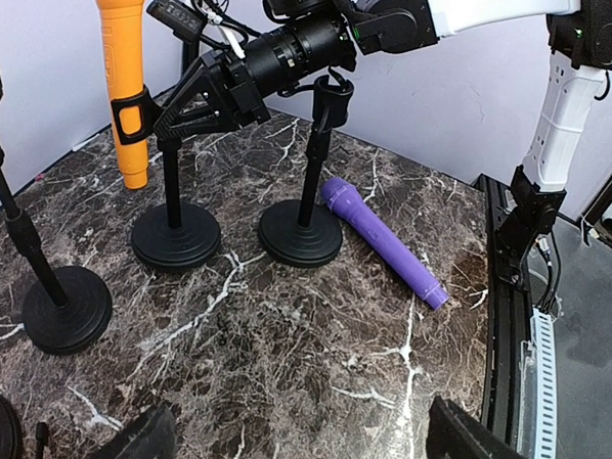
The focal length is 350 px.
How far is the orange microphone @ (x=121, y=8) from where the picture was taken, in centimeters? 19.8 cm
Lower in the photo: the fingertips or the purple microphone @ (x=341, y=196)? the fingertips
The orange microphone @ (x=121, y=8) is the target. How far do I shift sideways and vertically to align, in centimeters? left 13.0 cm, then up 16.2 cm
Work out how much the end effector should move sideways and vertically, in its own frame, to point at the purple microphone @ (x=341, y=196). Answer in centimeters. right 6.1 cm, then down 5.3 cm
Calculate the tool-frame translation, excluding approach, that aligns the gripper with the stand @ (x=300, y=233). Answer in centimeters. right 0.5 cm, then down 8.6 cm
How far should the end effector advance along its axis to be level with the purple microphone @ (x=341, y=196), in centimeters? 39.8 cm
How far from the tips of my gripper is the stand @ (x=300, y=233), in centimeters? 35.7 cm
